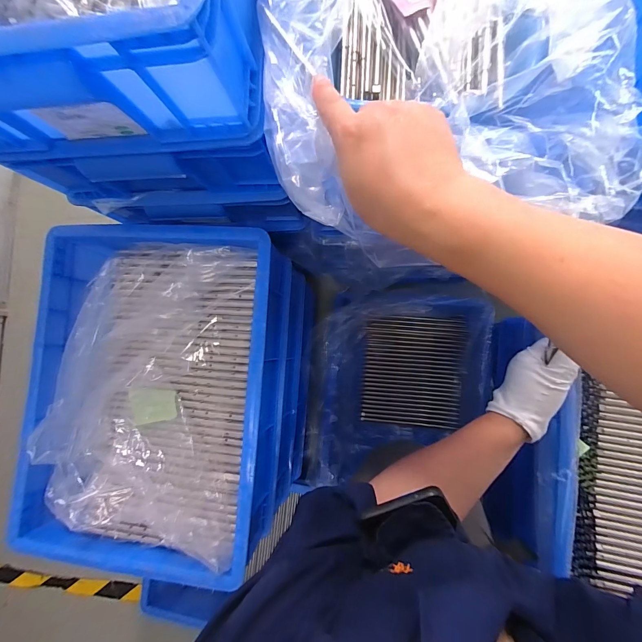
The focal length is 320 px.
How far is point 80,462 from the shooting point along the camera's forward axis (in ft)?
1.306

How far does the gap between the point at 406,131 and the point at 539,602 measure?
1.090ft

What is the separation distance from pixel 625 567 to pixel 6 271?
145.2cm

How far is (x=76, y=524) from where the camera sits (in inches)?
14.02

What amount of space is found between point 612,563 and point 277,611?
457 mm

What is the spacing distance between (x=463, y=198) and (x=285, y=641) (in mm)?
278

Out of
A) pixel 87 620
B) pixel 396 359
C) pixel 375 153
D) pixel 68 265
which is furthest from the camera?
pixel 87 620

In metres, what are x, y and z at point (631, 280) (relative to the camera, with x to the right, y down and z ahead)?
(0.148, -0.019, 0.155)

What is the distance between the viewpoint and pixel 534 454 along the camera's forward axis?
1.458 feet

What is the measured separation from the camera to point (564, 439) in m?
0.409

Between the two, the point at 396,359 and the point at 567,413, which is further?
the point at 396,359

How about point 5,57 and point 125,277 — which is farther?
point 125,277

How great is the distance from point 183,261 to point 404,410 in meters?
0.569

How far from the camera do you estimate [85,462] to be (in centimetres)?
40.0

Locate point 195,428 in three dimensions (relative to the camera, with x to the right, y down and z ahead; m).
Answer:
(-0.150, 0.129, 0.388)

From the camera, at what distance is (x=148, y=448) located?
378 millimetres

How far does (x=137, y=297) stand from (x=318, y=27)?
33.8cm

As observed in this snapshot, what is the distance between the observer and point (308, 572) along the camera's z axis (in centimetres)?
23.3

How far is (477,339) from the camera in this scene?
0.629m

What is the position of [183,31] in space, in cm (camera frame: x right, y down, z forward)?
(-8.0, -16.8, 18.8)

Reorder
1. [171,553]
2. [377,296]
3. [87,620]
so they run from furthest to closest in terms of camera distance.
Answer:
[87,620]
[377,296]
[171,553]

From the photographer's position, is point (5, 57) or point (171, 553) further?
point (171, 553)

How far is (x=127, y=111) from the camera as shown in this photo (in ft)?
0.844
